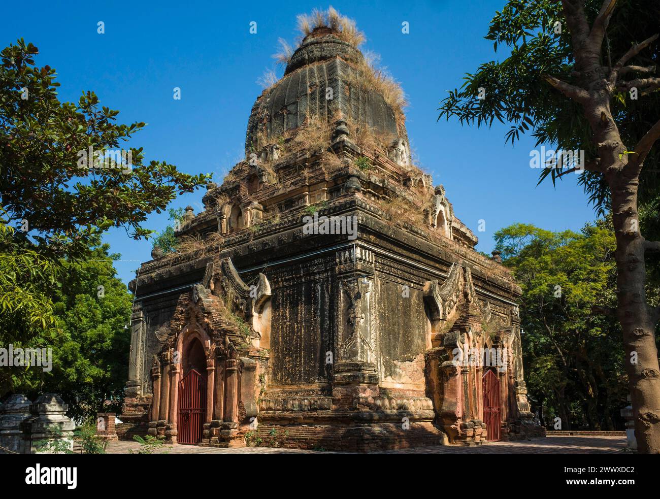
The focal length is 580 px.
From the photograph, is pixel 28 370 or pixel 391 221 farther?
pixel 391 221

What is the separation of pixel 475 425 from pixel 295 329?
13.7ft

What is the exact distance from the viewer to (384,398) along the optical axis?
1072 centimetres

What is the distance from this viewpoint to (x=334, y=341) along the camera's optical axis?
1114 centimetres

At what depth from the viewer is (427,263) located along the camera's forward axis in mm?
13219

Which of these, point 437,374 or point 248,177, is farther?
point 248,177

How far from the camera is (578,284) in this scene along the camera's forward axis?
75.7 feet

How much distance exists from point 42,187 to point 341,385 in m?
6.02

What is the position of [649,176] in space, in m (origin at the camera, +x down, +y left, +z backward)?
(-1.37, -5.99, -10.95)

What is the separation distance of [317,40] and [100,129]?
39.5 feet

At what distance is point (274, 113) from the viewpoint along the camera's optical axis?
58.8 ft

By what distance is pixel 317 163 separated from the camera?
569 inches

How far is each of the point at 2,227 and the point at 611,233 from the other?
23.9 metres

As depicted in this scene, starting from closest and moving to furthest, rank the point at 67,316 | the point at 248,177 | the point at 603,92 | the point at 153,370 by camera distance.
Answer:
1. the point at 603,92
2. the point at 153,370
3. the point at 248,177
4. the point at 67,316

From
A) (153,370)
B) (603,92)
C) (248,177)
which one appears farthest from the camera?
(248,177)

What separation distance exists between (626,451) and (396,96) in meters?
12.2

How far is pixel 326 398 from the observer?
10.8 meters

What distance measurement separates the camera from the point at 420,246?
42.2 ft

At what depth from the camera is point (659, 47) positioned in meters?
10.8

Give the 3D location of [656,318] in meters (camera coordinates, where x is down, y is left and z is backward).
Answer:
(0.89, -4.22, -7.53)

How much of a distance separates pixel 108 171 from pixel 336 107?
28.4 ft

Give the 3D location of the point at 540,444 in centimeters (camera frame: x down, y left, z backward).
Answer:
(430, -463, -1284)

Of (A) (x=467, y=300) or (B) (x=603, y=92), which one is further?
(A) (x=467, y=300)
